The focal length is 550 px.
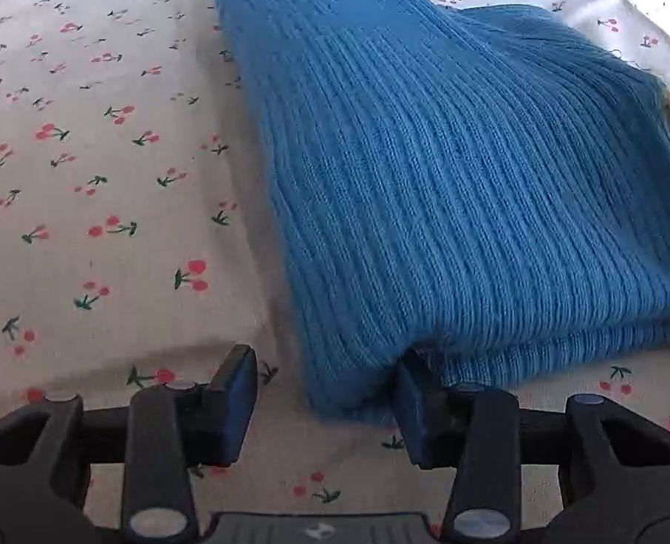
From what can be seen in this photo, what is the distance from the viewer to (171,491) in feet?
0.22

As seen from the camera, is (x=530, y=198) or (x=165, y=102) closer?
(x=530, y=198)

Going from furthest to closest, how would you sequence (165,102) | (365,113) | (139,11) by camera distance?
(139,11) > (165,102) > (365,113)

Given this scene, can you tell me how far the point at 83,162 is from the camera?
22.0 centimetres

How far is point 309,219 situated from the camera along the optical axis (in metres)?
0.16

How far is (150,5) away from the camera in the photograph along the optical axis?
0.34 metres

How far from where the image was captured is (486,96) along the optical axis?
179mm

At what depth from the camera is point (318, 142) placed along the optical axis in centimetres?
16.9

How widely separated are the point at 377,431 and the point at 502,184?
0.08 metres

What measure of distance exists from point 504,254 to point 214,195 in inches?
4.44

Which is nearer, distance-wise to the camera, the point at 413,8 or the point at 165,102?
the point at 413,8

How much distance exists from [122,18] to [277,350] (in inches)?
11.35

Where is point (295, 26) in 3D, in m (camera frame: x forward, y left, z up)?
(0.208, 0.016, 0.100)

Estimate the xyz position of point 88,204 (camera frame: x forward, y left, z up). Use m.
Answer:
(0.201, 0.097, 0.025)

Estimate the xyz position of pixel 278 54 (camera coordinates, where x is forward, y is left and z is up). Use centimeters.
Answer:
(20.1, 2.2, 8.4)

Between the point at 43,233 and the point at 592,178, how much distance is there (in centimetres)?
19.9

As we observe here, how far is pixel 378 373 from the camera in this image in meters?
0.14

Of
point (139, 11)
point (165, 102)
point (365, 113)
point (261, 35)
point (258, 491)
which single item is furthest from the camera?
point (139, 11)

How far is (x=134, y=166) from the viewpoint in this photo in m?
0.22

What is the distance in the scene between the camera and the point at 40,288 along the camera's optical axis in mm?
173

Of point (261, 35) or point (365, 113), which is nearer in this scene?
point (365, 113)

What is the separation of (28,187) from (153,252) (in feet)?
0.26

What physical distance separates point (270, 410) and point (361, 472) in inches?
1.23
